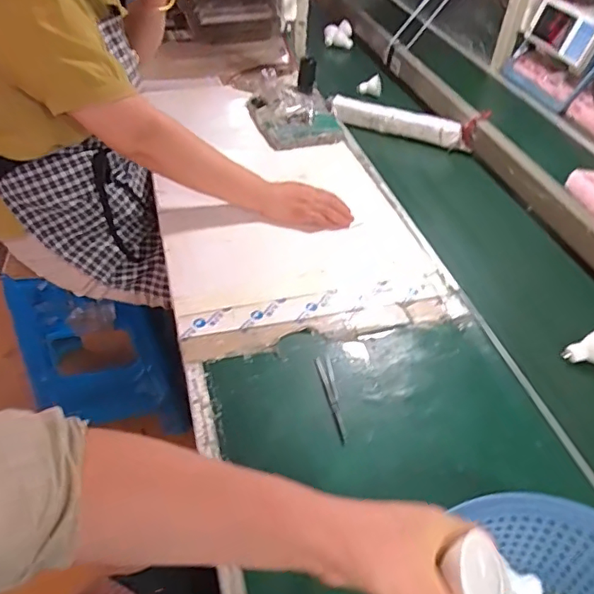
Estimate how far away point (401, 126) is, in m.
1.115
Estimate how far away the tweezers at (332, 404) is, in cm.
65.1
